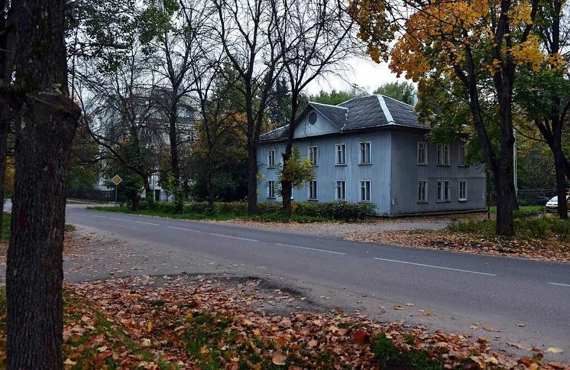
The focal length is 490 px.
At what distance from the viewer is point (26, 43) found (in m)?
4.04

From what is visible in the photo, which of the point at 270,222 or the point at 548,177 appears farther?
the point at 548,177

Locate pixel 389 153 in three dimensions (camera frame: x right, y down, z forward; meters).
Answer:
(7.04, -2.13, 33.16)

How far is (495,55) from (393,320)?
1266 centimetres

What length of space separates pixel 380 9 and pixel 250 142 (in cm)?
2218

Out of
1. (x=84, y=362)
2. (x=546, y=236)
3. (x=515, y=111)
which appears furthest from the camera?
(x=515, y=111)

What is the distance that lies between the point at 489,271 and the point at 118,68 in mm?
10341

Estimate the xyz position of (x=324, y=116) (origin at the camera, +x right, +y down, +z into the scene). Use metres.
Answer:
(2.97, -5.18, 37.41)

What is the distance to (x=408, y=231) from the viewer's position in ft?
70.0

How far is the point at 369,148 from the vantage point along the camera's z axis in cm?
3456

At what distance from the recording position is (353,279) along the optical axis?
988 cm

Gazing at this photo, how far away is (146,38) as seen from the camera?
12.3m

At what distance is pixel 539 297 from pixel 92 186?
254 feet

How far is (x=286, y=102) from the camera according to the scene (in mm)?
29906

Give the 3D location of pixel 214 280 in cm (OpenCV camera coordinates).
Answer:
(-141, 191, 993)

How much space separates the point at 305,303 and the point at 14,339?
4.68 meters

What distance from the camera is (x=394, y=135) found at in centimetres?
3341

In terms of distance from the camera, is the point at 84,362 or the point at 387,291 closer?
the point at 84,362

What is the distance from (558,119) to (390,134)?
33.3ft

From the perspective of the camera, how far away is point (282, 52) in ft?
83.5

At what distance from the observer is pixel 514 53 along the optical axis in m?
14.1

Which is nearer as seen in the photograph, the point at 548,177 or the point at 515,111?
the point at 515,111

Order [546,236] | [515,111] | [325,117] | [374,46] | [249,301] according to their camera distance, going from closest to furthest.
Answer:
1. [249,301]
2. [374,46]
3. [546,236]
4. [515,111]
5. [325,117]
